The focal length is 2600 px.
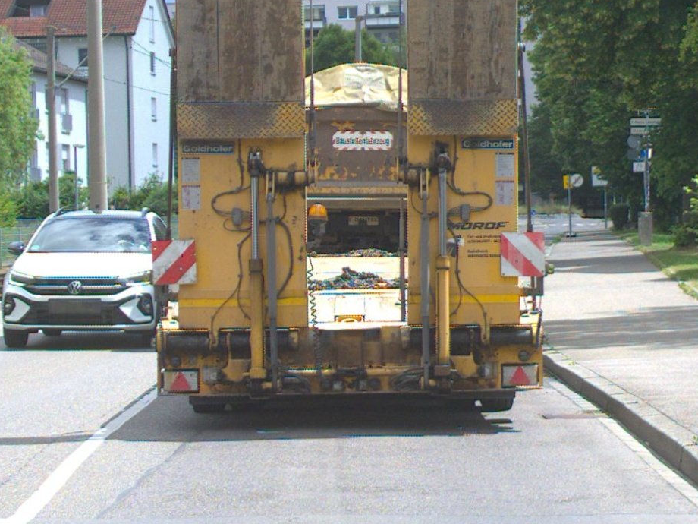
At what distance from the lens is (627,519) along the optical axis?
43.1 feet

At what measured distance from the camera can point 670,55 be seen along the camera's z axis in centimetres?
6311

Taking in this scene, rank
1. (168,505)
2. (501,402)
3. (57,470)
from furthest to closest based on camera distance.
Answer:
(501,402) > (57,470) > (168,505)

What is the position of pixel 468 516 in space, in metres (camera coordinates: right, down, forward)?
(0.62, 1.31, 13.47)

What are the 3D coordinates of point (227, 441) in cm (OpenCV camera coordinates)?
(-80, 117, 1716)

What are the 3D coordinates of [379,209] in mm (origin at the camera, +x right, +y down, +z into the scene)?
(321, -548, 27366)

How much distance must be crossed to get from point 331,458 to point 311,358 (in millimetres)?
741

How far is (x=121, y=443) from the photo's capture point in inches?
673

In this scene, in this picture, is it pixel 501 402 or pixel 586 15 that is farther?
pixel 586 15

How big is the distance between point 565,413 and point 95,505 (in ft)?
21.6

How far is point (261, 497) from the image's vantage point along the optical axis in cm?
1405

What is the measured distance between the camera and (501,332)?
1647 cm

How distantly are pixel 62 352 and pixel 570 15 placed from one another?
3607 cm

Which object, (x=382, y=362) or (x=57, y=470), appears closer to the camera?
(x=57, y=470)

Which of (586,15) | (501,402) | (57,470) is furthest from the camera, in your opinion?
(586,15)

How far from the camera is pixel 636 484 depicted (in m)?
14.7

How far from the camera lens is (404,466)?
15598 millimetres

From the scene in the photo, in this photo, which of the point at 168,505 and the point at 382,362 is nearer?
the point at 168,505

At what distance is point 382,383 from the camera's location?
16609 mm

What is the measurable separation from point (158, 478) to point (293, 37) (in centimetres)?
303

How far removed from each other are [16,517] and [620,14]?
50.8m

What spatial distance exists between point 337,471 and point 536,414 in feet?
10.0

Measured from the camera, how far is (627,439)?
17.3 m
